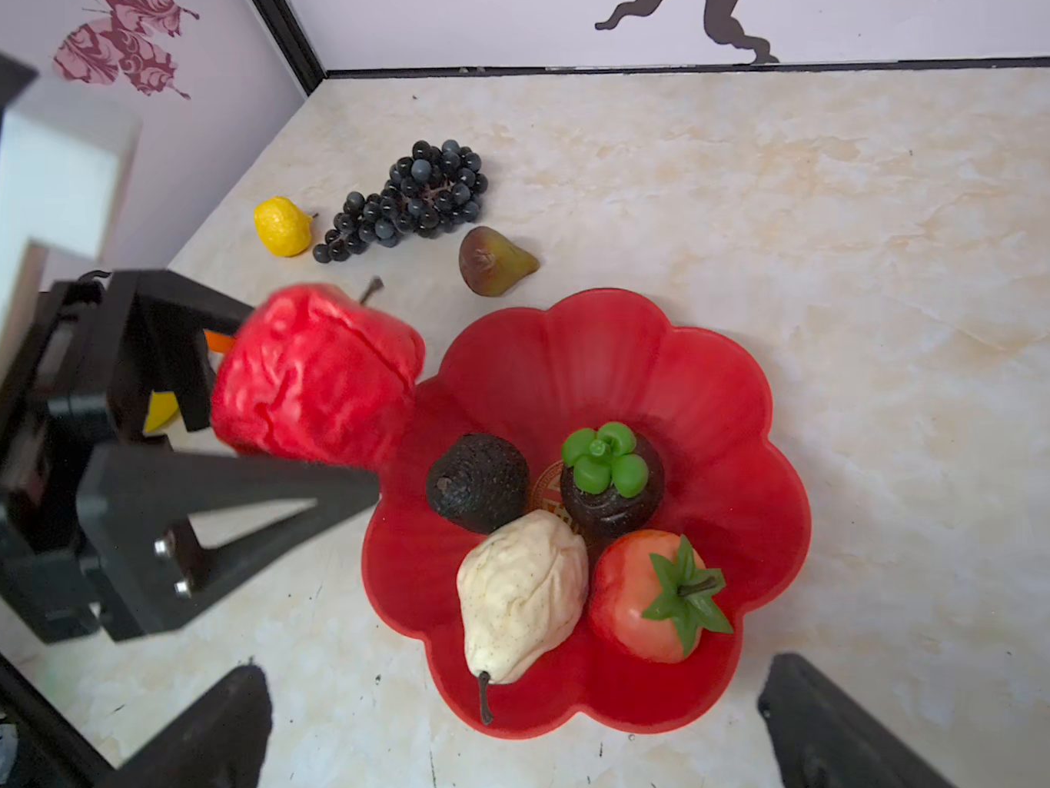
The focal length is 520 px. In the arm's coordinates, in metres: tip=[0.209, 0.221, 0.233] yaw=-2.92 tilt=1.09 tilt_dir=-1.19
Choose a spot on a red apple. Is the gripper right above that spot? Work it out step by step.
Red apple: pixel (317, 367)
Where the gripper would land: (640, 753)
Error right in the image ≈ -0.073 m
Error up in the image ≈ 0.091 m
Image right, in the arm's axes = (cos(yaw), sin(yaw)) = (cos(-2.92), sin(-2.92)) = (-0.976, -0.220)
Image up, in the arm's axes = (-sin(yaw), cos(yaw)) = (0.220, -0.976)
Move = error right × image right + error up × image up = -0.073 × (-0.976, -0.220) + 0.091 × (0.220, -0.976) = (0.091, -0.073) m
New position = tip + move = (0.209, 0.221) + (0.091, -0.073) = (0.300, 0.148) m
Length of the move = √(0.091² + (-0.073)²) = 0.117 m
Lined up (within 0.02 m)? 0.117 ≥ 0.02, so no
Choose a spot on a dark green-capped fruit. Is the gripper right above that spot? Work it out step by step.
Dark green-capped fruit: pixel (610, 476)
Where the gripper would land: (640, 753)
Error right in the image ≈ 0.004 m
Error up in the image ≈ 0.119 m
Image right, in the arm's axes = (cos(yaw), sin(yaw)) = (cos(-2.92), sin(-2.92)) = (-0.976, -0.220)
Image up, in the arm's axes = (-sin(yaw), cos(yaw)) = (0.220, -0.976)
Move = error right × image right + error up × image up = 0.004 × (-0.976, -0.220) + 0.119 × (0.220, -0.976) = (0.022, -0.117) m
New position = tip + move = (0.209, 0.221) + (0.022, -0.117) = (0.231, 0.104) m
Length of the move = √(0.022² + (-0.117)²) = 0.119 m
Lined up (within 0.02 m)? 0.119 ≥ 0.02, so no
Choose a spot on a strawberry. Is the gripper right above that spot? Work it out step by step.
Strawberry: pixel (652, 601)
Where the gripper would land: (640, 753)
Error right in the image ≈ 0.019 m
Error up in the image ≈ 0.053 m
Image right, in the arm's axes = (cos(yaw), sin(yaw)) = (cos(-2.92), sin(-2.92)) = (-0.976, -0.220)
Image up, in the arm's axes = (-sin(yaw), cos(yaw)) = (0.220, -0.976)
Move = error right × image right + error up × image up = 0.019 × (-0.976, -0.220) + 0.053 × (0.220, -0.976) = (-0.007, -0.056) m
New position = tip + move = (0.209, 0.221) + (-0.007, -0.056) = (0.202, 0.165) m
Length of the move = √((-0.007)² + (-0.056)²) = 0.056 m
Lined up (within 0.02 m)? 0.056 ≥ 0.02, so no
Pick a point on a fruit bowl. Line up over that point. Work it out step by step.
Fruit bowl: pixel (741, 402)
Where the gripper would land: (640, 753)
Error right in the image ≈ 0.082 m
Error up in the image ≈ 0.160 m
Image right, in the arm's axes = (cos(yaw), sin(yaw)) = (cos(-2.92), sin(-2.92)) = (-0.976, -0.220)
Image up, in the arm's axes = (-sin(yaw), cos(yaw)) = (0.220, -0.976)
Move = error right × image right + error up × image up = 0.082 × (-0.976, -0.220) + 0.160 × (0.220, -0.976) = (-0.045, -0.174) m
New position = tip + move = (0.209, 0.221) + (-0.045, -0.174) = (0.164, 0.047) m
Length of the move = √((-0.045)² + (-0.174)²) = 0.180 m
Lined up before the move (within 0.02 m)? 0.180 ≥ 0.02, so no
